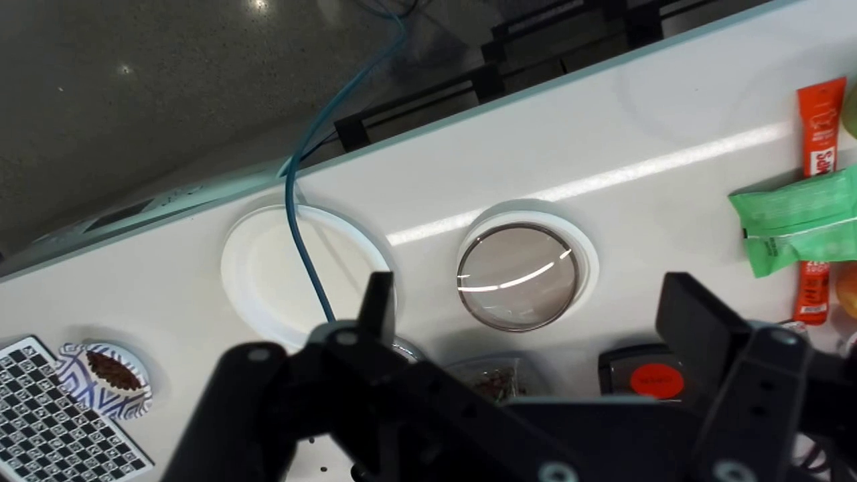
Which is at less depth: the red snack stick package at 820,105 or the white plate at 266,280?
red snack stick package
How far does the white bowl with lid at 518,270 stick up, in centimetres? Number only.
1.7
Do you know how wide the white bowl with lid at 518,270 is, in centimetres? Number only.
15.1
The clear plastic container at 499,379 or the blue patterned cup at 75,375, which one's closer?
clear plastic container
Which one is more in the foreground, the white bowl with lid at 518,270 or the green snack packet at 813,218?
green snack packet
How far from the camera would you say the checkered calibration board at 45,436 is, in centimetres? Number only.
80.6
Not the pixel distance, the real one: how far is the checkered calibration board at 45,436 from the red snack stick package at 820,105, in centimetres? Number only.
112.5
